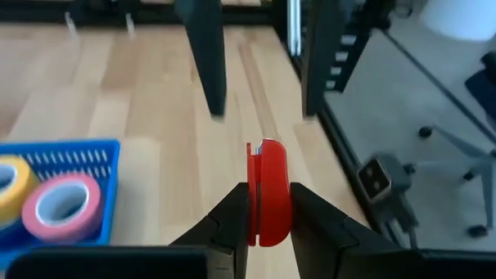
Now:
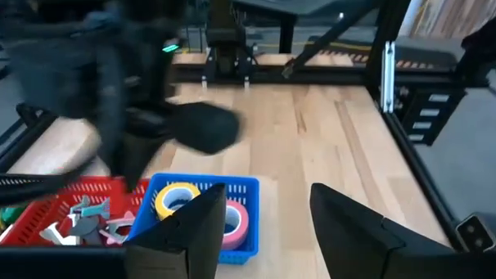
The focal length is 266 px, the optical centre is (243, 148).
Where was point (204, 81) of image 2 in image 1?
[69, 20]
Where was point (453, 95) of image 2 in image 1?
[359, 37]
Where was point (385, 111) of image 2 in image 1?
[293, 54]
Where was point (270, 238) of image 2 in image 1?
[146, 215]
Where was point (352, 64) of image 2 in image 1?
[260, 2]
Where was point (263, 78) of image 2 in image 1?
[151, 17]
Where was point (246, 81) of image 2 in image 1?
[129, 22]
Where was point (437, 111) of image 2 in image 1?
[346, 54]
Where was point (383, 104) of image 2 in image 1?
[290, 46]
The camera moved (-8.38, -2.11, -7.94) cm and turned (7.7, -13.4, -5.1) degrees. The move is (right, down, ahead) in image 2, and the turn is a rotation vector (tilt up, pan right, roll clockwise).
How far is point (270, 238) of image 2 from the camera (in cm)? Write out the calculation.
Match in image 1: (146, 215)
Lens distortion: small
Corrected for the turn = (146, 215) rotated by (-7.7, 13.4, 5.1) degrees = (203, 243)
Disparity in x = 203 - 270 = -67 px
Pixels from centre = 203 - 243 = -40 px
Depth = (focal length × move right - pixels from centre × move ahead) / disparity = (266 × (-8.38) - (-40) × (-7.94)) / (-67) = (-2229.08 - 317.6) / (-67) = -2546.68 / (-67) = 38.0 cm
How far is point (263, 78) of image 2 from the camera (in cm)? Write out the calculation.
Match in image 1: (151, 17)
Lens distortion: small
Corrected for the turn = (151, 17) rotated by (-7.7, 13.4, 5.1) degrees = (229, 59)
Disparity in x = 229 - 263 = -34 px
Pixels from centre = 229 - 243 = -14 px
Depth = (focal length × move right - pixels from centre × move ahead) / disparity = (266 × (-8.38) - (-14) × (-7.94)) / (-34) = (-2229.08 - 111.16) / (-34) = -2340.24 / (-34) = 68.8 cm
